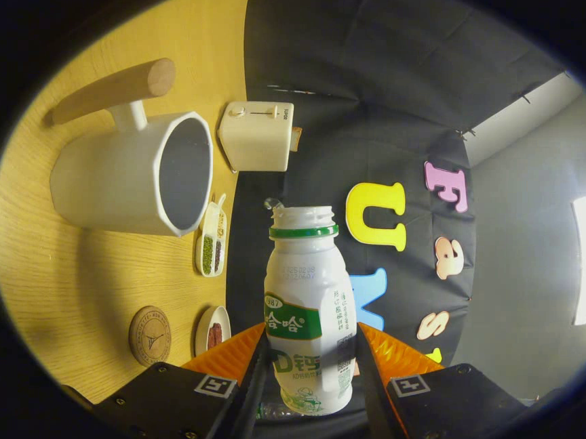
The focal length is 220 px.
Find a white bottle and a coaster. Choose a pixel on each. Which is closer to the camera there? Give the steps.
White bottle: at (308, 289), depth ≈ 10.2 cm
Coaster: at (149, 325), depth ≈ 18.3 cm
Comparison: 10.2 < 18.3
Closer: white bottle
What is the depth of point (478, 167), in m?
1.687
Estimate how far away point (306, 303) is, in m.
0.102
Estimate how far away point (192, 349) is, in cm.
30.6
